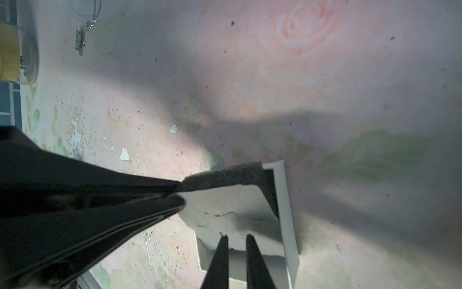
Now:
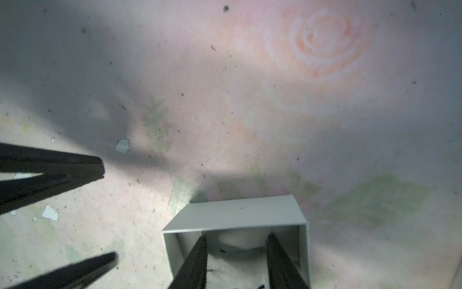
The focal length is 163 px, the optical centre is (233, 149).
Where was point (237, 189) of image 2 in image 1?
[245, 153]
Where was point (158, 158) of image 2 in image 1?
[193, 135]
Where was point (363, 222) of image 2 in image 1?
[359, 178]
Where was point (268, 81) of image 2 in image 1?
[263, 65]
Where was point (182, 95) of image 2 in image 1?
[207, 87]
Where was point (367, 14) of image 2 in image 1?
out of view
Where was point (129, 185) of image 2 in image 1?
[177, 156]
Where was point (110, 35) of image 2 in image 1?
[168, 59]
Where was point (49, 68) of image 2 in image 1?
[139, 86]
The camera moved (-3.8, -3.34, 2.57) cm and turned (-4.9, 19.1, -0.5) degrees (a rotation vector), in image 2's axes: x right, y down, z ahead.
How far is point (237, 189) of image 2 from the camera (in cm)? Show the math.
In image 1: (245, 153)
Lens distortion: small
With the camera's turn undone = (245, 153) rotated by (4.9, -19.1, 0.5) degrees = (190, 139)
Shift in y = 139 - 189 = -50 px
Pixels from centre = 139 - 149 = -10 px
Depth = (focal length * move down - pixels from centre * move ahead) / shift = (163 * (-3.34) - (-10) * 2.57) / (-50) = (-544.42 - (-25.7)) / (-50) = -518.72 / (-50) = 10.4 cm
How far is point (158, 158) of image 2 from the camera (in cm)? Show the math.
In image 1: (193, 135)
Lens distortion: small
With the camera's turn undone = (193, 135) rotated by (4.9, -19.1, 0.5) degrees = (127, 117)
Shift in y = 117 - 158 = -41 px
Pixels from centre = 117 - 149 = -32 px
Depth = (focal length * move down - pixels from centre * move ahead) / shift = (163 * (-3.34) - (-32) * 2.57) / (-41) = (-544.42 - (-82.24)) / (-41) = -462.18 / (-41) = 11.3 cm
